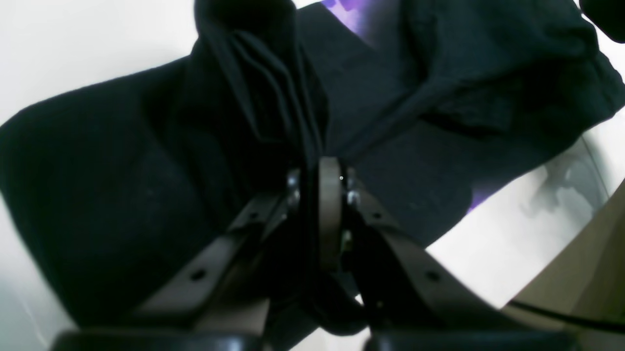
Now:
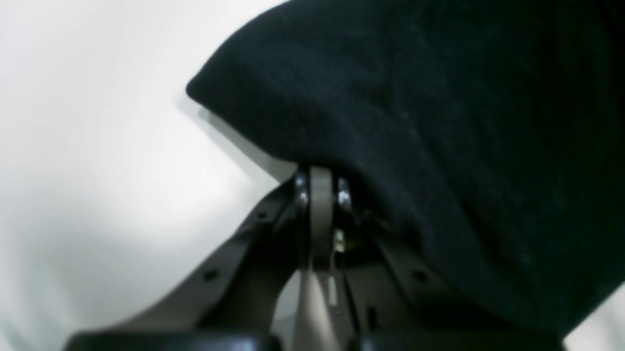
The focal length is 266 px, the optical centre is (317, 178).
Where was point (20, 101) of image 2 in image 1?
out of view
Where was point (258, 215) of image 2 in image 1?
on the gripper
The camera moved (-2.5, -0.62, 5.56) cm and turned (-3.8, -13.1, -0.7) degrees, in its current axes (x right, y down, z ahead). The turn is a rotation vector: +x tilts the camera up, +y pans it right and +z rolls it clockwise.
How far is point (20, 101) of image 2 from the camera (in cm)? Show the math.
Match in image 1: out of view, so can't triangulate
Estimated depth ≈ 13.2 cm
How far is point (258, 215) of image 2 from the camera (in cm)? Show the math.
Match in image 1: it moves with the camera, so can't triangulate
Estimated depth ≈ 8.8 cm
